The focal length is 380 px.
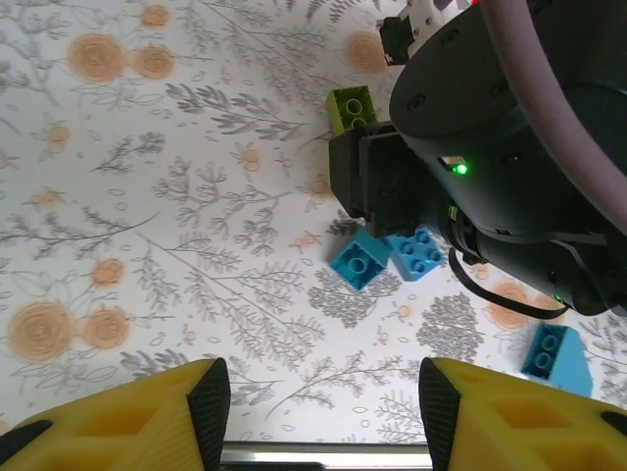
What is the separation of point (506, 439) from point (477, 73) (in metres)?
0.089

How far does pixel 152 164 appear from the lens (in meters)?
0.285

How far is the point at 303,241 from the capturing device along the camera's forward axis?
0.986ft

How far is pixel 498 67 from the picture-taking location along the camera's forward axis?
0.098 metres

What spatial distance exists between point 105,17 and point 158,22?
0.039 metres

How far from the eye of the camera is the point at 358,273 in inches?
11.37

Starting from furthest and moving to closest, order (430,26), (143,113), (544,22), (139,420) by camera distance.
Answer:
1. (143,113)
2. (430,26)
3. (544,22)
4. (139,420)

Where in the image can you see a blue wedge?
(556,358)

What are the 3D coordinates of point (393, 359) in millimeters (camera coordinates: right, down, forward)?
(61, 98, 303)

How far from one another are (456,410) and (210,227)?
245 mm

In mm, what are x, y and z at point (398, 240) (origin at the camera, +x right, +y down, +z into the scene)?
(63, 4, 295)

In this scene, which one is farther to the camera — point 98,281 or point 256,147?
point 256,147

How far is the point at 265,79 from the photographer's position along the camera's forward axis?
0.311 meters

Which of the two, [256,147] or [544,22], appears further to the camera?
[256,147]

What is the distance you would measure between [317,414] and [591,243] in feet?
0.743

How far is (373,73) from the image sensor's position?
13.04 inches

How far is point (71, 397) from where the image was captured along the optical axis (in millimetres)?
256

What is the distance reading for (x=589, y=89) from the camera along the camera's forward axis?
0.082 meters
